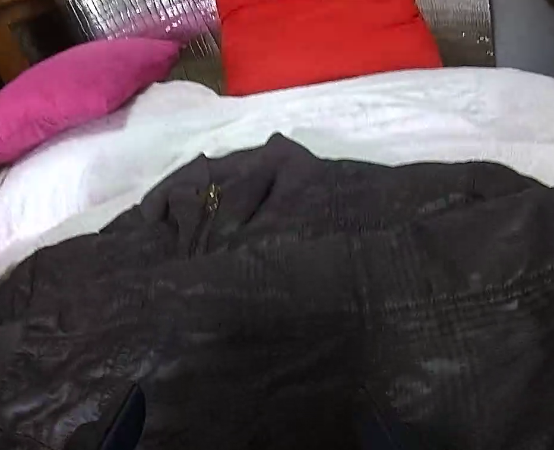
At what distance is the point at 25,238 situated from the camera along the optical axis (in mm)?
487

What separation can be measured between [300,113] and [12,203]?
489 millimetres

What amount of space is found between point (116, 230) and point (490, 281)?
0.317 meters

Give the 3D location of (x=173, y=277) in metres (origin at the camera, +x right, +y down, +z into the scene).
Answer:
(-0.063, 0.032, 0.217)

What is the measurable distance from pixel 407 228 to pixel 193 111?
1.325ft

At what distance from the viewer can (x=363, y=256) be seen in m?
0.197

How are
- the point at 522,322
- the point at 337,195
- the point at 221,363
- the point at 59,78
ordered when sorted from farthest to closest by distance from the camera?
the point at 59,78 > the point at 337,195 > the point at 221,363 > the point at 522,322

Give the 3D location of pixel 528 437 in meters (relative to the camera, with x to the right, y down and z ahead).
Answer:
(0.105, 0.078, 0.102)

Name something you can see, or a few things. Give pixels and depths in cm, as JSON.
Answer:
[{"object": "red pillow", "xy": [322, 8], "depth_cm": 58.7}, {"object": "white bed cover", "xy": [476, 120], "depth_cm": 33.8}, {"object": "large dark quilted jacket", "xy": [298, 321], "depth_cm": 17.9}, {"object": "pink pillow", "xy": [73, 96], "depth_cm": 45.8}]

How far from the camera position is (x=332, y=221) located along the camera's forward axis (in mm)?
243

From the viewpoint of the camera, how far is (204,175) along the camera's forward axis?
360 mm

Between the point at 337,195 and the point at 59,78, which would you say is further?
the point at 59,78

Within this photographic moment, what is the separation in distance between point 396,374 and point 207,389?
0.089 m

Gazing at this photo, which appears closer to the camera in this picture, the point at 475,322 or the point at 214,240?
the point at 475,322

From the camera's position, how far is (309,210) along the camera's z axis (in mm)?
263

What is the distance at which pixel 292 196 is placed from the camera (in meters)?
0.286

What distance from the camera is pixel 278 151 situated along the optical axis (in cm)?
35.4

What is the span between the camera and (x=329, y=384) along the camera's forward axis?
0.151m
